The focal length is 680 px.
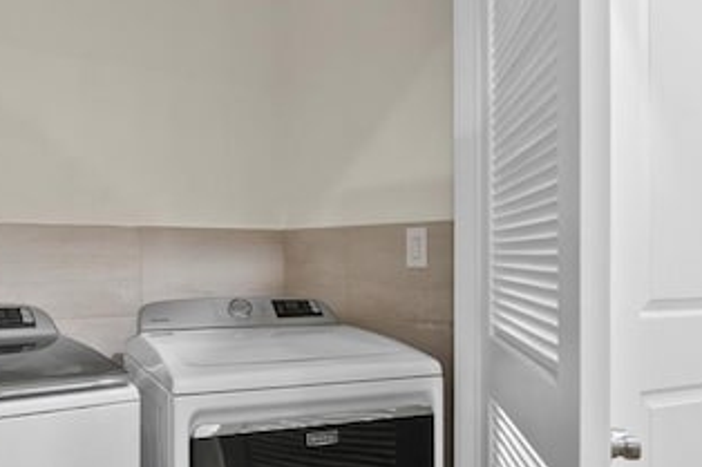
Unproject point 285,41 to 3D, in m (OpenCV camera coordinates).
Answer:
(-0.26, -0.71, 2.55)

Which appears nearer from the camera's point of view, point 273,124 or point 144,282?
point 144,282

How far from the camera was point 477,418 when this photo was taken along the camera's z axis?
1704 mm

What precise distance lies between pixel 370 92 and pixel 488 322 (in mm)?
927

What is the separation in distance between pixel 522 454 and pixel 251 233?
143 centimetres

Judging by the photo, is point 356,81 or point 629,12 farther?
point 356,81

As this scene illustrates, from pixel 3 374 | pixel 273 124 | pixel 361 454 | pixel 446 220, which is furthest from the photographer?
pixel 273 124

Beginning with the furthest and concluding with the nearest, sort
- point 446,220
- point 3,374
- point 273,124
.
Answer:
1. point 273,124
2. point 446,220
3. point 3,374

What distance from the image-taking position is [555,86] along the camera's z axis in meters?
1.04

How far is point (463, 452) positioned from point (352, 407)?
0.32m

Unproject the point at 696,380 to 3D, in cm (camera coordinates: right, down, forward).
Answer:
(86, 38, 187)

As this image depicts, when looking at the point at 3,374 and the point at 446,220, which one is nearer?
the point at 3,374

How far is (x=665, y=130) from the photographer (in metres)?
1.84

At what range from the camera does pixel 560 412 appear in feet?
3.18

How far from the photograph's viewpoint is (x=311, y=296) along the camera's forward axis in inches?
93.7

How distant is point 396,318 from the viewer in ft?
6.74

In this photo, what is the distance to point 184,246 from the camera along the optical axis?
2245mm

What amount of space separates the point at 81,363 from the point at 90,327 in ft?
2.17

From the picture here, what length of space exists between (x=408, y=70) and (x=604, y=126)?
3.96ft

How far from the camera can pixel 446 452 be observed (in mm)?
1893

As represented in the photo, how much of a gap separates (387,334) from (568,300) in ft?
3.89

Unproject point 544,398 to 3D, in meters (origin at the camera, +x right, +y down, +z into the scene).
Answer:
(0.28, 0.25, 1.06)

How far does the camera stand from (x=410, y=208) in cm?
203
